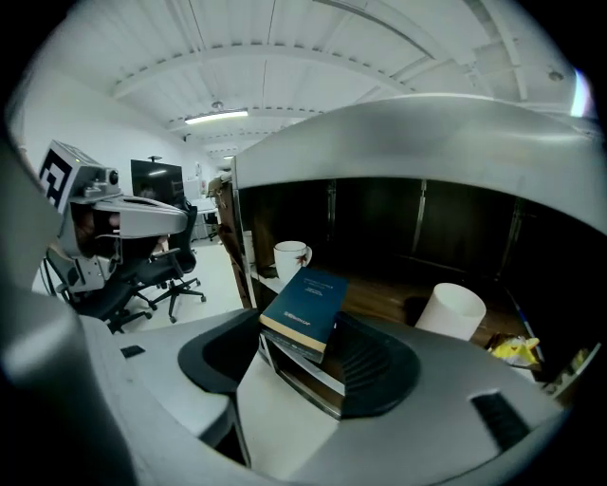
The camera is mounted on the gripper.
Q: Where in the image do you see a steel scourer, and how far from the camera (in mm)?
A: I don't see the steel scourer anywhere in the frame.
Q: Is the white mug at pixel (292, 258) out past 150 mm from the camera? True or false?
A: true
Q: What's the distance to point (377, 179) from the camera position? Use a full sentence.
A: The distance between the lens and point (377, 179) is 478 mm.
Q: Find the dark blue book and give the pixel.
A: (308, 308)
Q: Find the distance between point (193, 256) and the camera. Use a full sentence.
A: The picture puts point (193, 256) at a depth of 1258 mm.
